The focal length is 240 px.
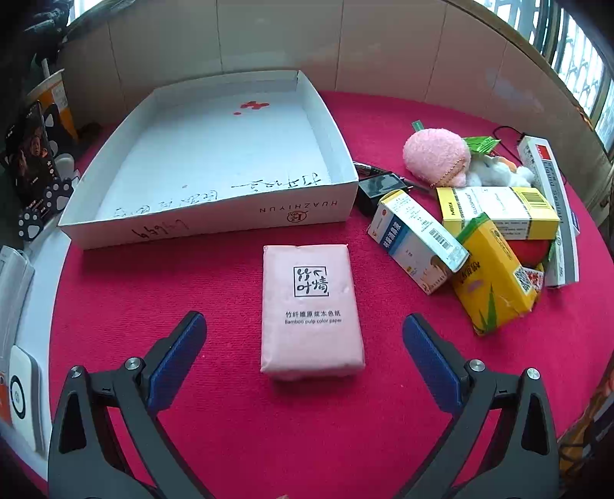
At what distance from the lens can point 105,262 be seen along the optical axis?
148mm

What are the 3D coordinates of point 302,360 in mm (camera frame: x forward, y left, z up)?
(100, 0, -50)

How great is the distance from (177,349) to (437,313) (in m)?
0.158

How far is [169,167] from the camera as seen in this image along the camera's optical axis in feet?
0.686

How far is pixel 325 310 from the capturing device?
113mm

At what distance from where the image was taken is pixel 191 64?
26.7 centimetres

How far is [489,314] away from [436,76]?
1.530 feet

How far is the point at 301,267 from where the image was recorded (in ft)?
0.416

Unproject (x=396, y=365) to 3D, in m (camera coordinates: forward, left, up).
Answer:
(0.125, -0.056, -0.070)

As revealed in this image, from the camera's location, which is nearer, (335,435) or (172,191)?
(335,435)

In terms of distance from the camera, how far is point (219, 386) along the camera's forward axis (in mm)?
114

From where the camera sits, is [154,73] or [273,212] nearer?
[273,212]

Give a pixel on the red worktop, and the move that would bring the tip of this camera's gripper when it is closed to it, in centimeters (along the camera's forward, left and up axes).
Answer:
[192, 304], offset (0.9, 7.2, 0.0)

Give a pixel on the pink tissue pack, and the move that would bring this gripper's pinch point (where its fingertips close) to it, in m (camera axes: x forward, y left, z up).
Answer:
(312, 307), offset (-0.017, -0.004, 0.007)

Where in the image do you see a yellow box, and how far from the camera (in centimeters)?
(499, 209), 14.2 centimeters

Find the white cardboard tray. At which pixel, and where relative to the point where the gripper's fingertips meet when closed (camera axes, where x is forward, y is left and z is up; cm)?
(334, 154), offset (6.4, -2.7, 12.0)

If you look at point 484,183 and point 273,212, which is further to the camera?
point 484,183

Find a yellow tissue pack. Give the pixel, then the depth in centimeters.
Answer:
(495,280), 11.4 centimeters

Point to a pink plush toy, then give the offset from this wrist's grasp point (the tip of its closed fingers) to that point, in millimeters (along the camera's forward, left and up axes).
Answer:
(438, 156), offset (51, -125, 123)

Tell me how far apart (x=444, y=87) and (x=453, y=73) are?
42 mm

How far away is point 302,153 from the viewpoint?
228 mm

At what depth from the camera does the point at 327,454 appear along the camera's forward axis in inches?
3.71

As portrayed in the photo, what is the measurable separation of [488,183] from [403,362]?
0.651ft
